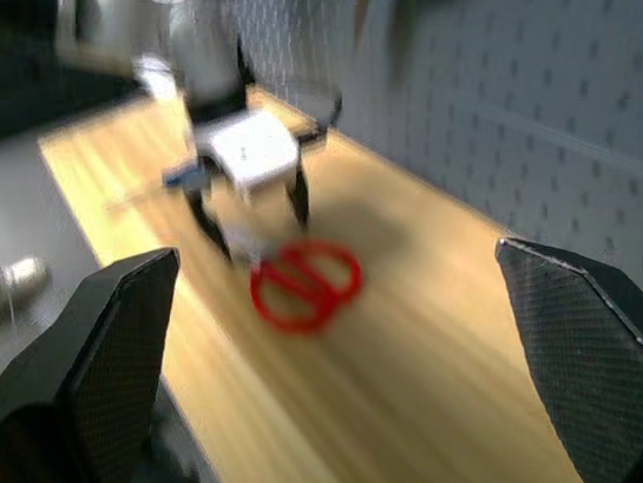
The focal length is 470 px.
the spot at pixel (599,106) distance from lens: 292 millimeters
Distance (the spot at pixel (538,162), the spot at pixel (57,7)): 338 millimeters
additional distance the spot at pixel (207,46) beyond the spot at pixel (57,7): 45 millimeters
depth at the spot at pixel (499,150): 369 millimeters
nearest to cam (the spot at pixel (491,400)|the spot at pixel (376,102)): The spot at pixel (491,400)
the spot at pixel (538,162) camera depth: 346 millimeters
